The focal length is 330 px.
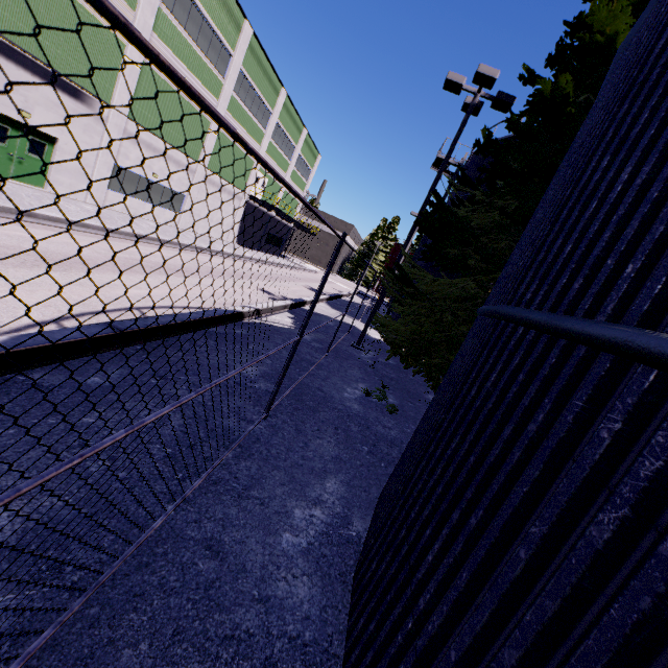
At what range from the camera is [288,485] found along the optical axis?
418cm

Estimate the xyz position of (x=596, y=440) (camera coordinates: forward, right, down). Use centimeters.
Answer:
(127, 100, 41)

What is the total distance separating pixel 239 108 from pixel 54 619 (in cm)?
3210

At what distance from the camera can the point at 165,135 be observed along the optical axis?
2122 cm

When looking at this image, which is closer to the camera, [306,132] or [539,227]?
[539,227]

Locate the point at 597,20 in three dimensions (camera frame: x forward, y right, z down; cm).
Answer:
(856, 676, -804)

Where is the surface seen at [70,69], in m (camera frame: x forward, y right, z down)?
(14.91, -11.76, -11.81)

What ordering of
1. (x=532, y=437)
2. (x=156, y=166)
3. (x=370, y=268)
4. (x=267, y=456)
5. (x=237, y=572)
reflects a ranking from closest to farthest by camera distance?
(x=532, y=437), (x=237, y=572), (x=267, y=456), (x=156, y=166), (x=370, y=268)

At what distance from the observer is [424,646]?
168 centimetres

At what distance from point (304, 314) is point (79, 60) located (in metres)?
15.2

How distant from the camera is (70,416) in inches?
155

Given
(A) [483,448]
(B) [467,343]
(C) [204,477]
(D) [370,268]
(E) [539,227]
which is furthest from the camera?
(D) [370,268]

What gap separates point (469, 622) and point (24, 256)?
10526mm

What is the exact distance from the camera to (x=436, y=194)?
10.7 m

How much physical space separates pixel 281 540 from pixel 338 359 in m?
7.37

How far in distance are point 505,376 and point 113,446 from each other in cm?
390

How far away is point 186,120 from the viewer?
22250 millimetres

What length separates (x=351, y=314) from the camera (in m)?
22.8

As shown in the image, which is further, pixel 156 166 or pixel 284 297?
pixel 156 166

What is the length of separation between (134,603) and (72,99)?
837 inches

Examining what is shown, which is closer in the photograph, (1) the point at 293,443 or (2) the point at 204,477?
(2) the point at 204,477

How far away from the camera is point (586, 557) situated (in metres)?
1.13

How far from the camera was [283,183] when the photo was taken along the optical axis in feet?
7.07
